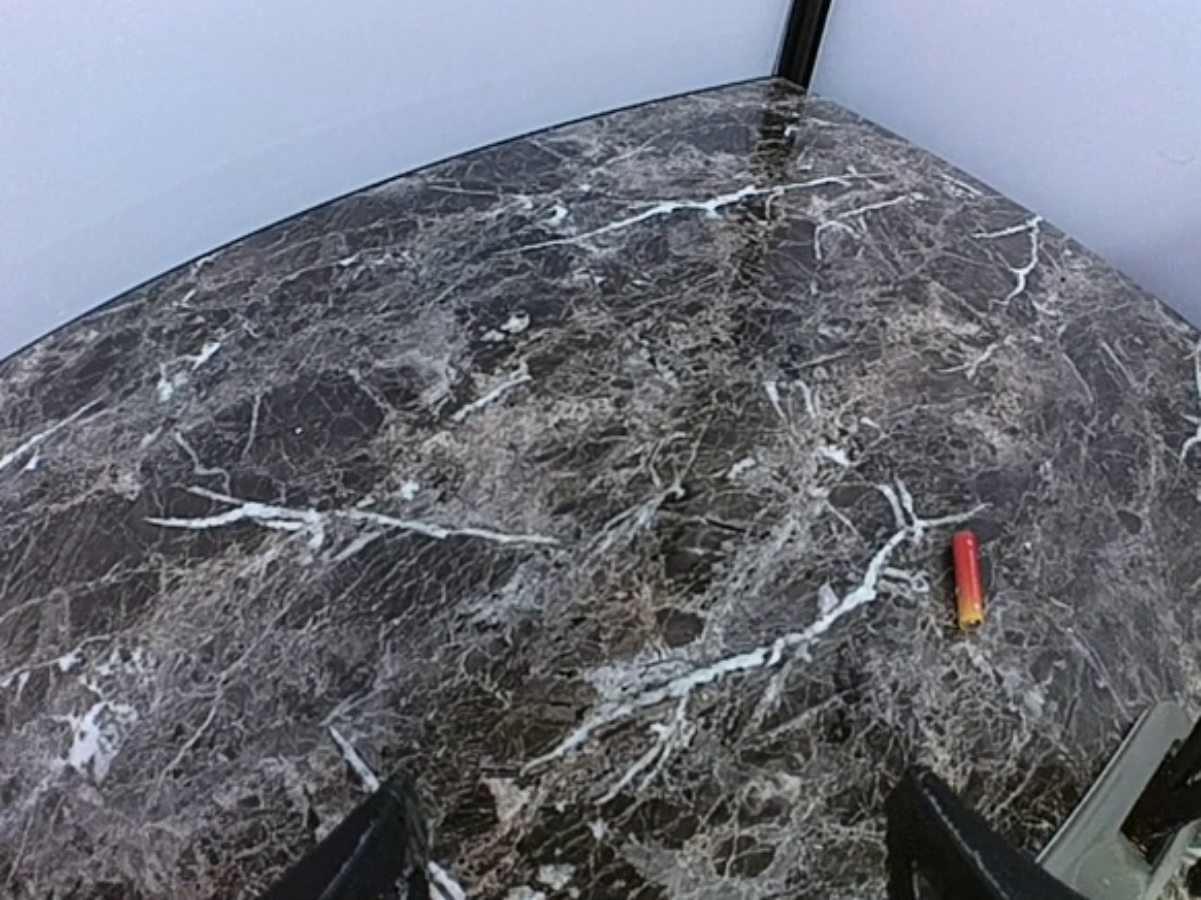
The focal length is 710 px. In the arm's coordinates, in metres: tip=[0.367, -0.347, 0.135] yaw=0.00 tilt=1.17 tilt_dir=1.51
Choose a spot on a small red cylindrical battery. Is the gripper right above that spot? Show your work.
Small red cylindrical battery: at (970, 595)
Going straight down, the gripper lands at: (599, 896)
Gap right in the picture ≈ 0.143 m
Gap up in the picture ≈ 0.106 m
Picture right, in the arm's axes = (cos(yaw), sin(yaw)) = (cos(0.00), sin(0.00)) = (1.000, 0.000)
Picture up, in the arm's axes = (-sin(yaw), cos(yaw)) = (0.000, 1.000)
Move = gap right × picture right + gap up × picture up = 0.143 × (1.000, 0.000) + 0.106 × (0.000, 1.000) = (0.143, 0.106) m
New position = tip + move = (0.367, -0.347) + (0.143, 0.106) = (0.510, -0.241) m
Length of the move = √(0.143² + 0.106²) = 0.178 m
Lined up (within 0.02 m)? 0.178 ≥ 0.02, so no
